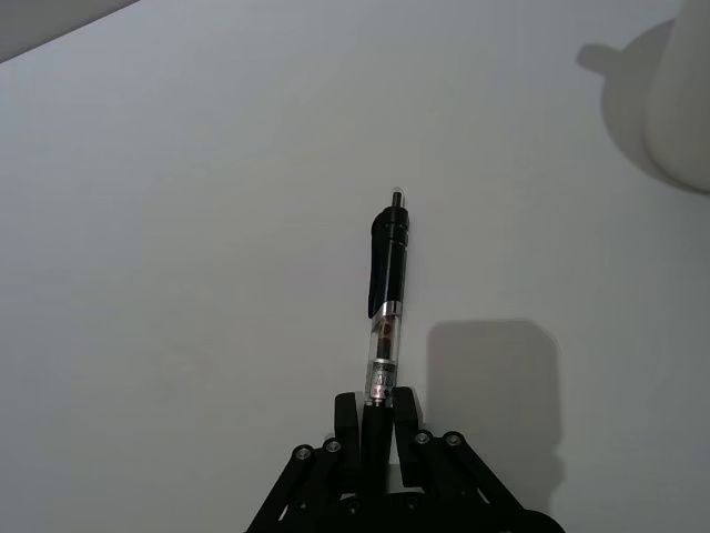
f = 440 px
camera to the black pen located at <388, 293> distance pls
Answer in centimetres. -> That's 17.8 centimetres.
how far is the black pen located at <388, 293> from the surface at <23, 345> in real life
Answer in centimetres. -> I'd say 19.7 centimetres.
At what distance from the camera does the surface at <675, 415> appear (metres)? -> About 0.152 metres from the camera.
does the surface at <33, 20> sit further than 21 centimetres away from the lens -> Yes
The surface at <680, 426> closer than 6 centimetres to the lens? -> No
